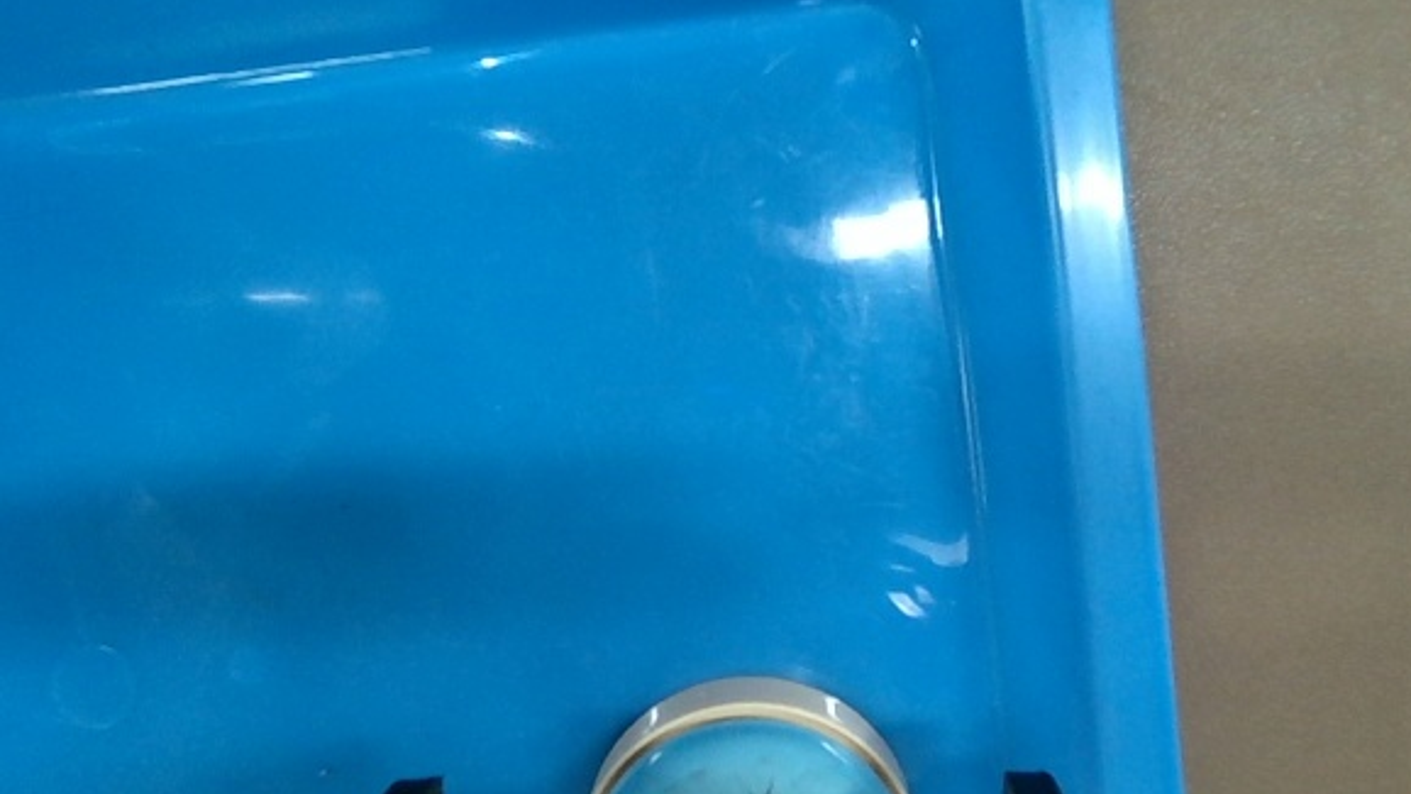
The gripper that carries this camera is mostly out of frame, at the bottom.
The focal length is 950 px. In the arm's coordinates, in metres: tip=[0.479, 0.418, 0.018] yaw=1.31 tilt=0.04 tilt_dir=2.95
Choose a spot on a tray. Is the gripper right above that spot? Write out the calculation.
Tray: at (567, 296)
Going straight down, the gripper lands at: (724, 792)
Offset right in the image ~ -0.029 m
Offset up in the image ~ 0.088 m
Image right, in the arm's axes = (cos(yaw), sin(yaw)) = (cos(1.31), sin(1.31)) = (0.258, 0.966)
Image up, in the arm's axes = (-sin(yaw), cos(yaw)) = (-0.966, 0.258)
Move = offset right * image right + offset up * image up = -0.029 * (0.258, 0.966) + 0.088 * (-0.966, 0.258) = (-0.092, -0.005) m
New position = tip + move = (0.479, 0.418) + (-0.092, -0.005) = (0.387, 0.413) m
Length of the move = sqrt((-0.092)**2 + (-0.005)**2) = 0.092 m
Lined up (within 0.02 m)? 0.092 >= 0.02, so no
